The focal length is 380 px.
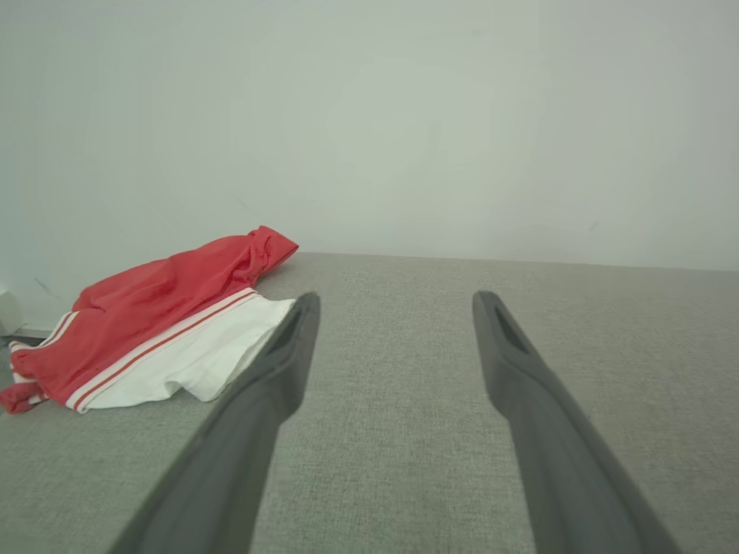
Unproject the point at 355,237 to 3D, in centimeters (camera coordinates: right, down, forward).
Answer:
(-2.3, -6.7, 64.4)

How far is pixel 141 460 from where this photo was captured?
22.5 cm

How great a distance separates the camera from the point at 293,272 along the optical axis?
1.449 ft

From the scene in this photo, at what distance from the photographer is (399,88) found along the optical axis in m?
0.54

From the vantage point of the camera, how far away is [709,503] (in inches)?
6.90

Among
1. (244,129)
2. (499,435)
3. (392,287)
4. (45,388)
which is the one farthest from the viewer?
(244,129)

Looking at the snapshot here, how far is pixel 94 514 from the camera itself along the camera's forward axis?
19.7 centimetres

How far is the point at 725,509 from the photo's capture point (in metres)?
0.17

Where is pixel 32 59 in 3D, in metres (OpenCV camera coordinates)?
(-0.537, -0.347, 0.608)

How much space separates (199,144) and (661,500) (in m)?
0.70

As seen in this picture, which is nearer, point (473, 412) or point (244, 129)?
point (473, 412)

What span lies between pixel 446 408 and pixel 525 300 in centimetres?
16.4

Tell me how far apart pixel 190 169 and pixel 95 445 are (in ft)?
1.67

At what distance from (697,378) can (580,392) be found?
3.66 inches

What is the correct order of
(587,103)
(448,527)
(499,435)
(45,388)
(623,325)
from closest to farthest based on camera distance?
1. (448,527)
2. (499,435)
3. (45,388)
4. (623,325)
5. (587,103)

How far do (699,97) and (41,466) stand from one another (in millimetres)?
803

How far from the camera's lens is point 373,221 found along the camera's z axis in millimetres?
629

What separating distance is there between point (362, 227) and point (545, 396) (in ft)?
1.89

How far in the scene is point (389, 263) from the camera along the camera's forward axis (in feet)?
1.47

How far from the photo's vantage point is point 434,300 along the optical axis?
0.36 metres

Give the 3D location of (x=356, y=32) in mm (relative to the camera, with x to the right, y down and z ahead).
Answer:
(-17, -338, 526)

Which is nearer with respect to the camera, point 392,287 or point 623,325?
point 623,325
